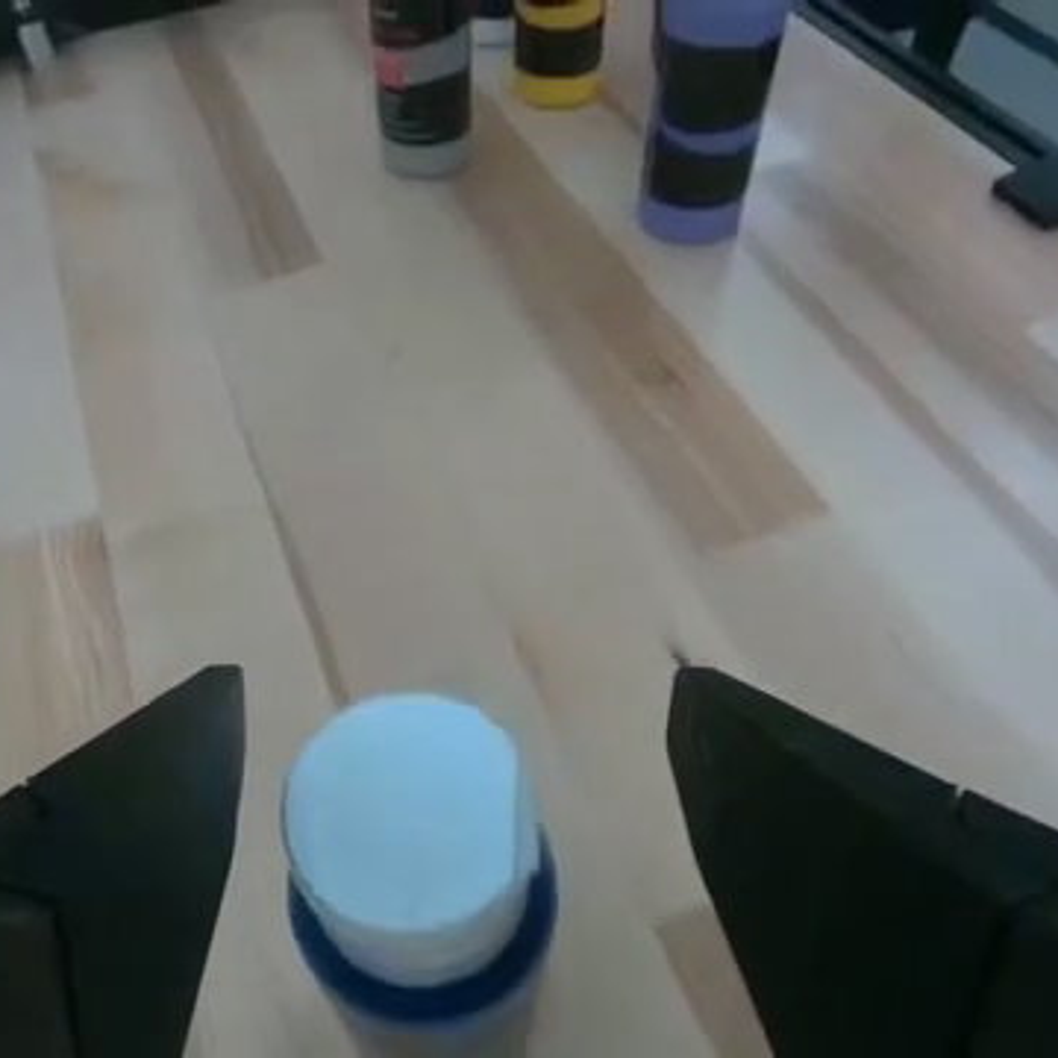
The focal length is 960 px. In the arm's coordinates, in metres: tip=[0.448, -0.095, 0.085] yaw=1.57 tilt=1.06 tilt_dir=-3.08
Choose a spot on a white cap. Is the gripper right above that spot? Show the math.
White cap: pixel (415, 839)
Spot straight below the gripper: (504, 957)
Offset right in the image ~ -0.007 m
Offset up in the image ~ -0.018 m, after correcting for the viewing angle (in raw pixels, the point is above the landing spot)
Image right, in the arm's axes = (cos(yaw), sin(yaw)) = (cos(1.57), sin(1.57)) = (0.001, 1.000)
Image up, in the arm's axes = (-sin(yaw), cos(yaw)) = (-1.000, 0.001)
Move = offset right * image right + offset up * image up = -0.007 * (0.001, 1.000) + (-0.018) * (-1.000, 0.001) = (0.018, -0.007) m
New position = tip + move = (0.448, -0.095) + (0.018, -0.007) = (0.466, -0.102) m
Distance to move = sqrt(0.018**2 + (-0.007)**2) = 0.019 m
Lined up (within 0.02 m)? 0.019 < 0.02, so yes
